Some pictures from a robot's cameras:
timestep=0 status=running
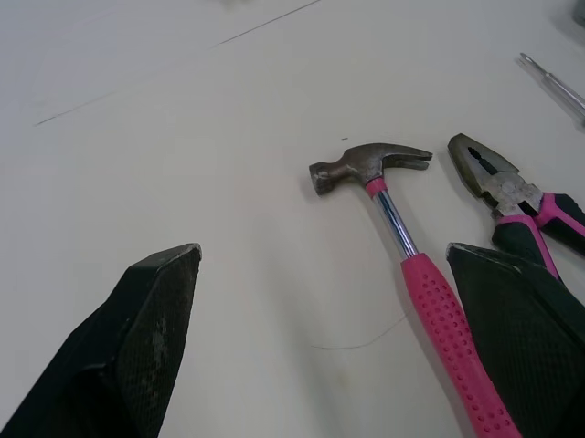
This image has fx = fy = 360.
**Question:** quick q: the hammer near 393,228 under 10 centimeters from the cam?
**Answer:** no

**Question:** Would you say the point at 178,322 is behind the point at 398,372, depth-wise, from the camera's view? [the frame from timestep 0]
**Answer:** no

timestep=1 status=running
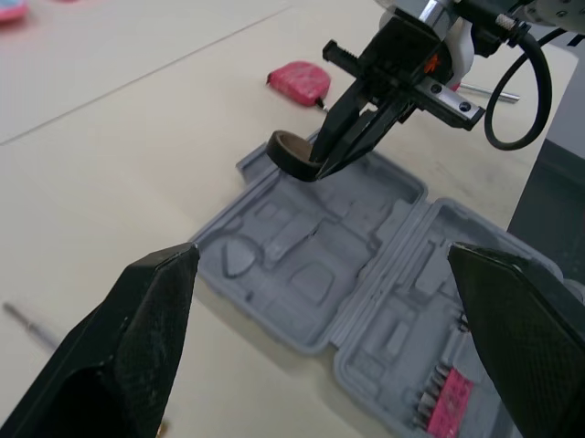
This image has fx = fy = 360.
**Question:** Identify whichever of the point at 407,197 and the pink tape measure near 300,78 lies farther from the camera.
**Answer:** the pink tape measure near 300,78

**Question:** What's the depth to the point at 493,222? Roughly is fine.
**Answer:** approximately 34 centimeters

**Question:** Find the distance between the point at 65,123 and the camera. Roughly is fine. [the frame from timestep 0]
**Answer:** approximately 30 centimeters

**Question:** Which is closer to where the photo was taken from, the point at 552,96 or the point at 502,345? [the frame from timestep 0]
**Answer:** the point at 502,345

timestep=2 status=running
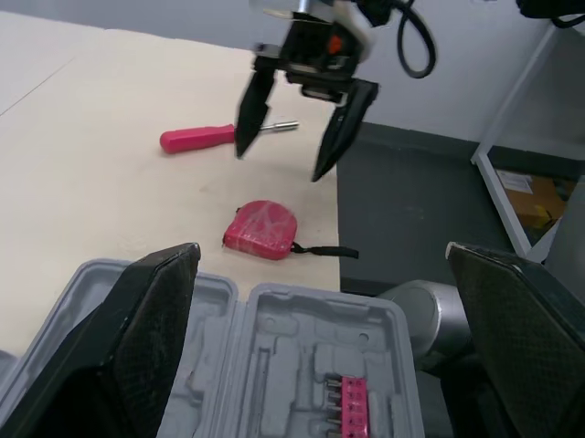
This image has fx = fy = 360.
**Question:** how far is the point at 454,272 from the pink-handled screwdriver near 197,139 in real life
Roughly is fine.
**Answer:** approximately 35 centimeters

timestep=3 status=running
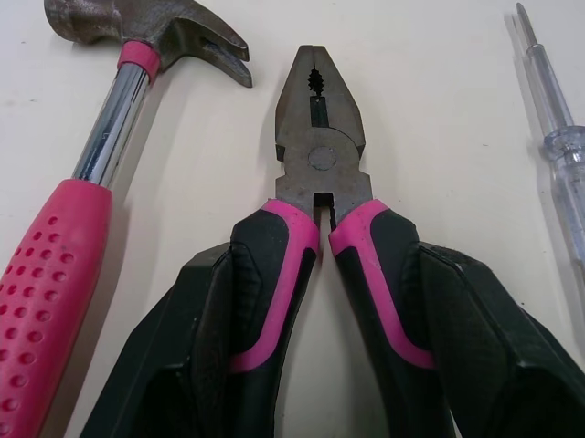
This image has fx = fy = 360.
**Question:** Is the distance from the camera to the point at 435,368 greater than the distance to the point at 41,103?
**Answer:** no

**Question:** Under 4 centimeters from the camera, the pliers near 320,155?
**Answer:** no

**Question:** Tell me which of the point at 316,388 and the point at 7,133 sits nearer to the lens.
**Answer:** the point at 316,388

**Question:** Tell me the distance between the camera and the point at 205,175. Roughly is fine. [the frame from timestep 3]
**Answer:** approximately 11 centimeters

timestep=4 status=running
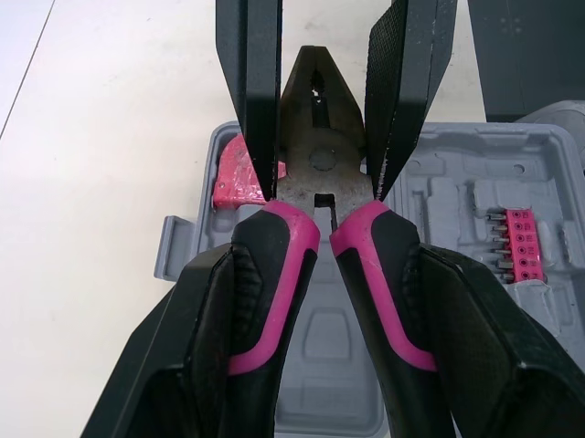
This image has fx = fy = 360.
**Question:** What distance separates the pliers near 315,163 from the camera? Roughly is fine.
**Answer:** approximately 10 centimeters

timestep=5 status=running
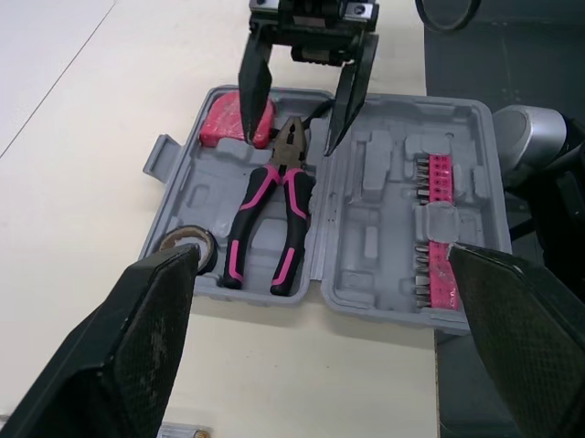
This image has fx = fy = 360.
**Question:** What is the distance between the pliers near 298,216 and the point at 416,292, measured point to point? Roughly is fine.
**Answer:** approximately 9 centimeters

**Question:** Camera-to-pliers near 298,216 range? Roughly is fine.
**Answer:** approximately 26 centimeters

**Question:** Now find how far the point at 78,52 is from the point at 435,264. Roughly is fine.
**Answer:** approximately 45 centimeters

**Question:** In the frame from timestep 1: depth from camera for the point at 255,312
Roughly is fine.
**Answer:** approximately 23 centimeters

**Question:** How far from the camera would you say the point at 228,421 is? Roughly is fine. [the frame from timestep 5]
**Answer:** approximately 21 centimeters

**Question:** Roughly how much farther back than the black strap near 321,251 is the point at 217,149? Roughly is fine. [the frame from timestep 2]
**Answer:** approximately 9 centimeters

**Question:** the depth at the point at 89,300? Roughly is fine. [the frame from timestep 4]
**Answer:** approximately 24 centimeters

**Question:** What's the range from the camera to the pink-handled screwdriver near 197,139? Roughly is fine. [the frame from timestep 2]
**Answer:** approximately 40 centimeters

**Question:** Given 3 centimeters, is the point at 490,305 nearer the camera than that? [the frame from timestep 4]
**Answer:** no

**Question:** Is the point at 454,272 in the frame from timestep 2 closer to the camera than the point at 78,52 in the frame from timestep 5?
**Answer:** yes

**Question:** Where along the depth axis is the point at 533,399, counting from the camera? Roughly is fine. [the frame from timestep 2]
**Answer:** approximately 7 centimeters

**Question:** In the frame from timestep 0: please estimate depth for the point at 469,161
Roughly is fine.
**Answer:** approximately 22 centimeters

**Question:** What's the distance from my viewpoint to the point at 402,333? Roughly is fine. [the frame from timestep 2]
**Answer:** approximately 26 centimeters

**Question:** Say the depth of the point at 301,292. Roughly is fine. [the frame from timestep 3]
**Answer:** approximately 9 centimeters

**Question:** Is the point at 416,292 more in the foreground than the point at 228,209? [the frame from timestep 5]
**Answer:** yes

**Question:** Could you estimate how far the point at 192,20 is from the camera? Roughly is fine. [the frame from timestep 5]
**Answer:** approximately 43 centimeters

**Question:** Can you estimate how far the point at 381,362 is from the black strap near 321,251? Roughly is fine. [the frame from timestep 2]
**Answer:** approximately 11 centimeters

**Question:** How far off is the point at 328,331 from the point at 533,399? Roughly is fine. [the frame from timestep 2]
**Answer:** approximately 21 centimeters

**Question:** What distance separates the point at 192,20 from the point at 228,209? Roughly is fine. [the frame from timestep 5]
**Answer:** approximately 29 centimeters

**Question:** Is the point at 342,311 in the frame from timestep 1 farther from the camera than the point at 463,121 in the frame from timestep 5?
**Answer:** no

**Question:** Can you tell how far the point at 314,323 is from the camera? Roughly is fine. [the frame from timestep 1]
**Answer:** approximately 25 centimeters

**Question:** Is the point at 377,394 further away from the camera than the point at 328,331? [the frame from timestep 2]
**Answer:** no

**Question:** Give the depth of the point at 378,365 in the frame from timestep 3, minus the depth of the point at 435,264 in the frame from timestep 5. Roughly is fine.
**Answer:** -15 centimeters

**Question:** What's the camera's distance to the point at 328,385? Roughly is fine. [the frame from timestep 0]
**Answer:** approximately 20 centimeters

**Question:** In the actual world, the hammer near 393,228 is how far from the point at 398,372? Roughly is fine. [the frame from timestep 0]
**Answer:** approximately 8 centimeters

